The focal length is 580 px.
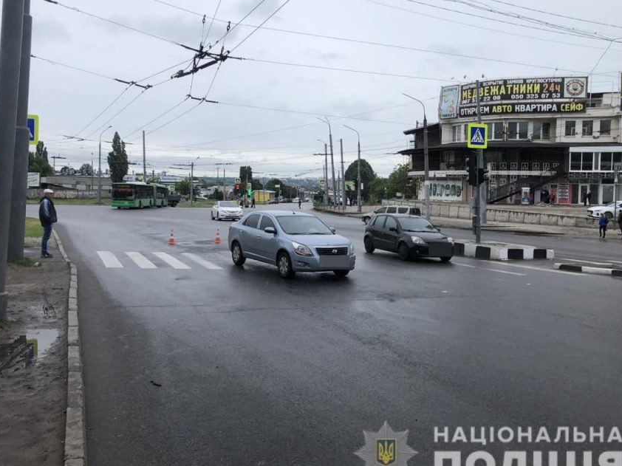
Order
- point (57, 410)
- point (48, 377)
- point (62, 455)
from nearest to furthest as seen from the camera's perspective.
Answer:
point (62, 455), point (57, 410), point (48, 377)

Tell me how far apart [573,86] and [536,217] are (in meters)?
24.6

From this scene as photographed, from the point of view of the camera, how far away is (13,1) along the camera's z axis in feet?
24.9

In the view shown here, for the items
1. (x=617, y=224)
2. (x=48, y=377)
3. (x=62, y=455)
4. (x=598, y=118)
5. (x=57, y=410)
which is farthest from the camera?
(x=598, y=118)

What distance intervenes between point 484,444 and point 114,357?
422 cm

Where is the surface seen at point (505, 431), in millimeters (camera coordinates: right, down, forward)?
(1542, 1575, 4759)

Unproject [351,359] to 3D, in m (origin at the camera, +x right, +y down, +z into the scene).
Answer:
(0.47, 1.45, 6.77)

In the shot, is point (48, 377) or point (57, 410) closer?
point (57, 410)

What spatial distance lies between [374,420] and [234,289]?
273 inches

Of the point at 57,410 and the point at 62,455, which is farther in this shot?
the point at 57,410

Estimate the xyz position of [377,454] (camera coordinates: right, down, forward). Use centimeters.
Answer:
(48, 160, 430)

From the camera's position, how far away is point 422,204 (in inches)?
2218

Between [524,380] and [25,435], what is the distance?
461 cm

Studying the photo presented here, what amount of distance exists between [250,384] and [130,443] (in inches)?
62.3

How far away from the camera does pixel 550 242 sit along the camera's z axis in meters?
29.9

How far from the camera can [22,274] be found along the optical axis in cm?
1214

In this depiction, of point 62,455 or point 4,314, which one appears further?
point 4,314

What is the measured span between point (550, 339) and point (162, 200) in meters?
64.5

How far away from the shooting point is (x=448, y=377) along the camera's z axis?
6107 millimetres

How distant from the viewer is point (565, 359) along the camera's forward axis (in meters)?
6.88

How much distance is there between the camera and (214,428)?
15.3ft

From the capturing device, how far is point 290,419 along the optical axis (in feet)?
16.1

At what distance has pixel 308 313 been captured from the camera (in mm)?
9362
